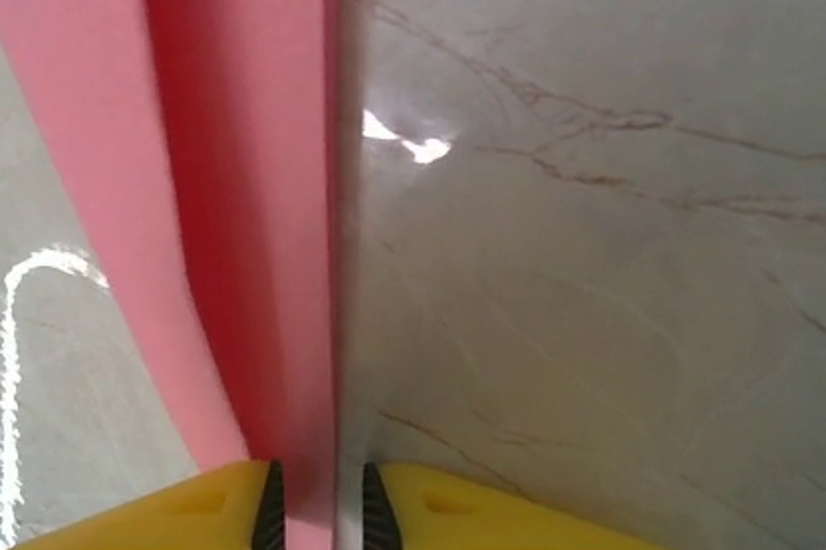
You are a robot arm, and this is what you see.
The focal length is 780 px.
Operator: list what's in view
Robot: folded pink/red sheet, marble-look surface, yellow gripper fingers with black tips
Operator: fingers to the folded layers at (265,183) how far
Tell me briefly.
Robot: Looks like 0.040 metres.
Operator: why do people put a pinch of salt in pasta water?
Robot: to season the pasta as it cooks
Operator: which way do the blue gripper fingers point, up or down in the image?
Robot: up, but they're yellow, not blue
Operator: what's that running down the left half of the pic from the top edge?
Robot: a folded strip of pink and red sheet material, maybe paper or foam
